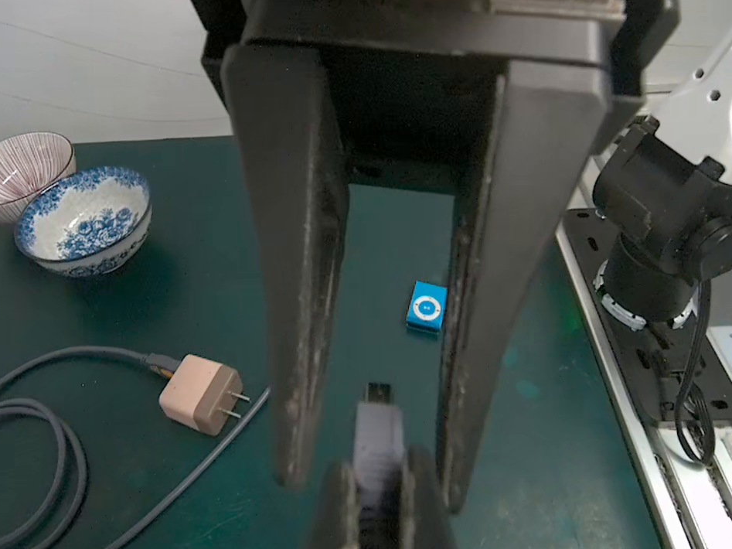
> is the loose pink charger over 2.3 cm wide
yep
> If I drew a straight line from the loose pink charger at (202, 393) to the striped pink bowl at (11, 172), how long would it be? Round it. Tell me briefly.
About 35 cm apart.
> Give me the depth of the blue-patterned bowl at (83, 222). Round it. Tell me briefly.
Looks like 52 cm.
